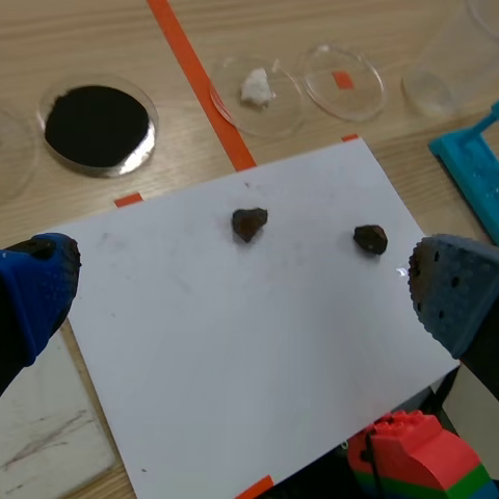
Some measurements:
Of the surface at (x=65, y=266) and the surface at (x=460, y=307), the surface at (x=460, y=307) is higher.
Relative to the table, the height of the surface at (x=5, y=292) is 176 mm.
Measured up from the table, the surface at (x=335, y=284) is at 0 mm.
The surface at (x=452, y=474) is 51 mm above the table.
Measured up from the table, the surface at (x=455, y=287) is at 195 mm.
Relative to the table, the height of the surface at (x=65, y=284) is 159 mm.
